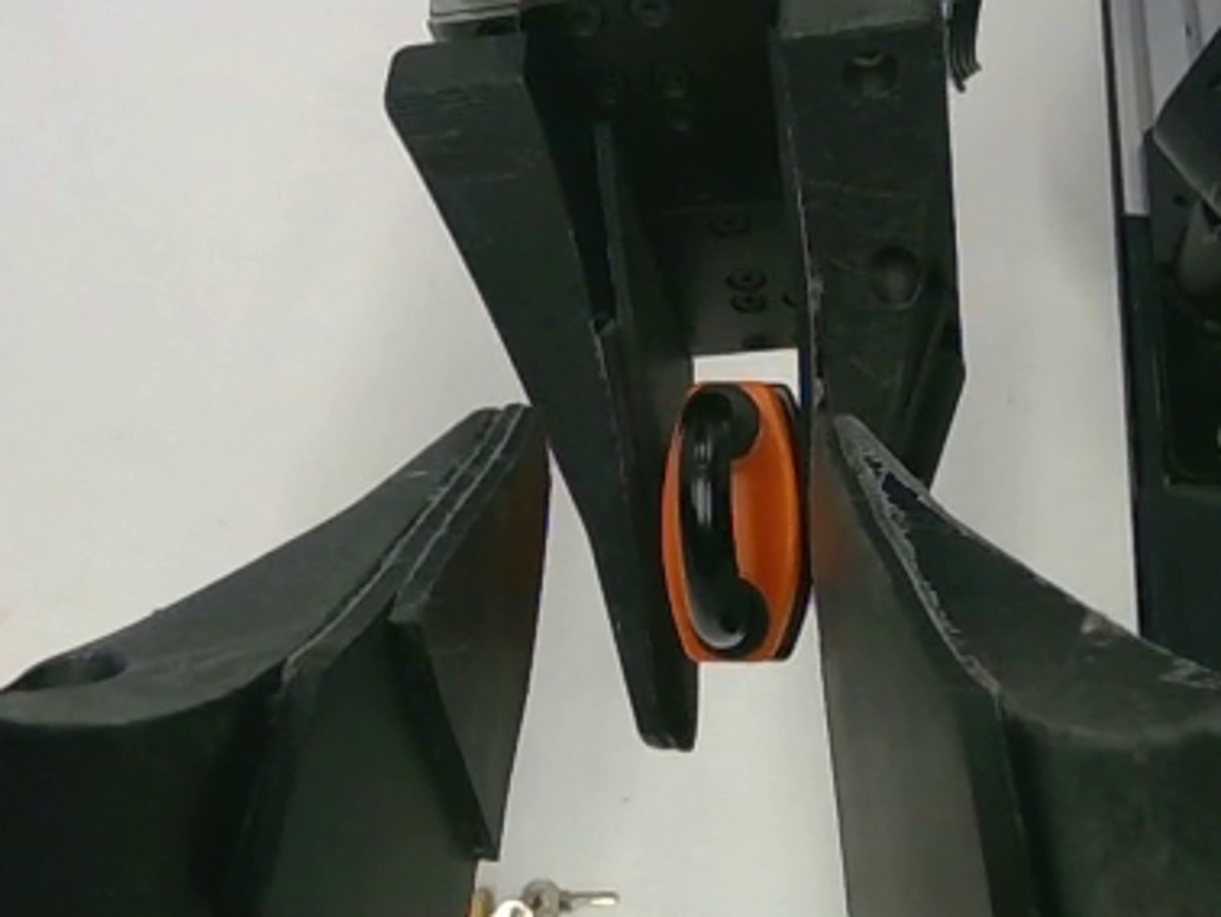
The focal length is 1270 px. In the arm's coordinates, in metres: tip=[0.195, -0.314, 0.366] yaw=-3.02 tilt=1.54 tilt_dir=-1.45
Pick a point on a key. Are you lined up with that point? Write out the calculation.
Key: pixel (550, 902)
Where the gripper would land if it went straight down: (683, 527)
Gap right in the picture ≈ -0.064 m
Gap up in the picture ≈ 0.019 m, after correcting for the viewing angle (in raw pixels, the point is below the landing spot)
Picture right, in the arm's axes = (cos(yaw), sin(yaw)) = (cos(-3.02), sin(-3.02)) = (-0.993, -0.121)
Picture up, in the arm's axes = (-sin(yaw), cos(yaw)) = (0.121, -0.993)
Move = gap right · picture right + gap up · picture up = -0.064 · (-0.993, -0.121) + 0.019 · (0.121, -0.993) = (0.066, -0.011) m
Goal = tip + move = (0.195, -0.314) + (0.066, -0.011) = (0.261, -0.325) m
Length of the move = √(0.066² + (-0.011)²) = 0.067 m
Lined up (within 0.02 m)? 0.067 ≥ 0.02, so no
